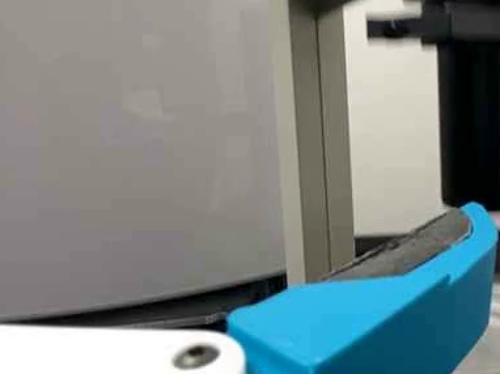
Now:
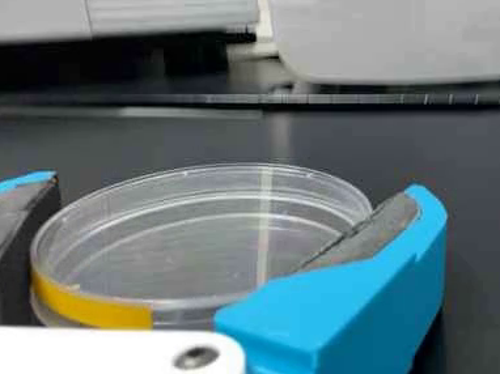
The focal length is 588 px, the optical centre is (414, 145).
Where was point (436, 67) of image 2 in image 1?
[127, 283]
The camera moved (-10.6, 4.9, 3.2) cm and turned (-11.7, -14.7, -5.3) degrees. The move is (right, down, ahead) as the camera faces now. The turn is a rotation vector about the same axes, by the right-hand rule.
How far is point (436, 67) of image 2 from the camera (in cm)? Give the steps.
In image 1: (127, 283)
Lens distortion: small
Corrected for the turn = (127, 283) rotated by (11.7, 14.7, 5.3) degrees = (296, 136)
Parallax in x = 296 - 436 = -140 px
Pixels from centre = 296 - 414 = -118 px
Depth = (focal length * move right - pixels from centre * move ahead) / parallax = (588 * (-10.6) - (-118) * 3.2) / (-140) = (-6232.8 - (-377.6)) / (-140) = -5855.2 / (-140) = 41.8 cm
